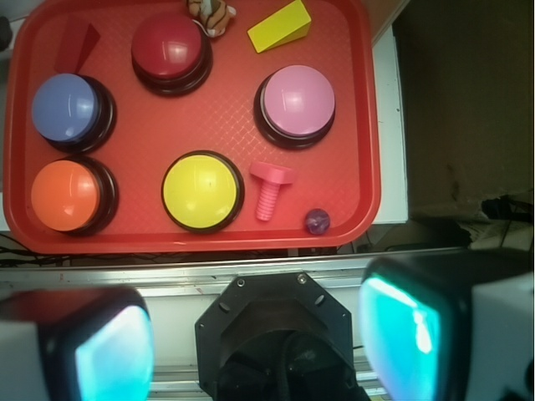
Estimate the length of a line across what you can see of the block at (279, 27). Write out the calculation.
Real size ≈ 3.5 cm
Endpoints: (272, 15), (288, 42)
Apparent size = sqrt((288 - 272)^2 + (42 - 15)^2) = 31 px
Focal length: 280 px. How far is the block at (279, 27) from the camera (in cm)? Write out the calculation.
Distance from the camera = focal length * real size / apparent size = 280 * 3.5 / 31 = 31.6 cm
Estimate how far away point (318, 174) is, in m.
0.30
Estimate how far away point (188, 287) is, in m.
0.29
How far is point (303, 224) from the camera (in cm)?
30.0
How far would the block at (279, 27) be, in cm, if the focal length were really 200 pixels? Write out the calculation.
Distance from the camera = focal length * real size / apparent size = 200 * 3.5 / 31 = 22.6 cm
